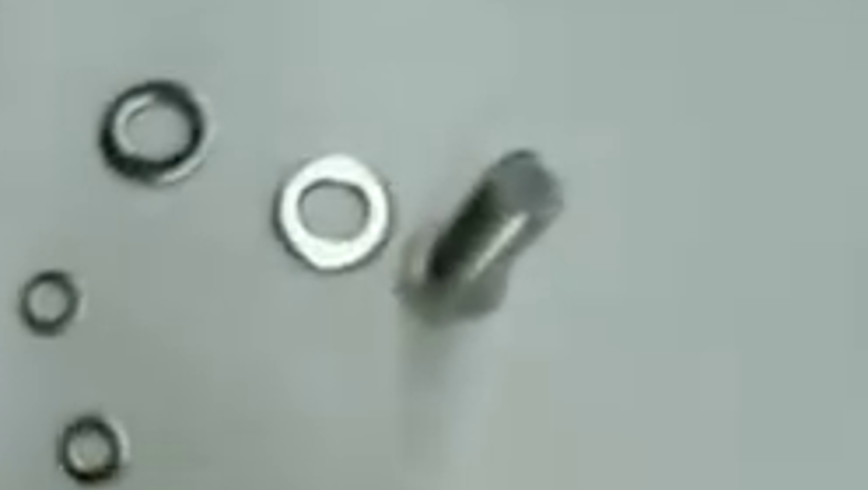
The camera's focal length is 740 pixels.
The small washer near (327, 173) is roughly 3 cm across.
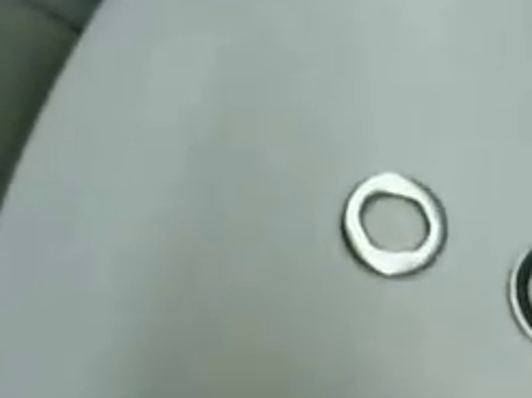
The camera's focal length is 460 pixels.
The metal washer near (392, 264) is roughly 3 cm across.
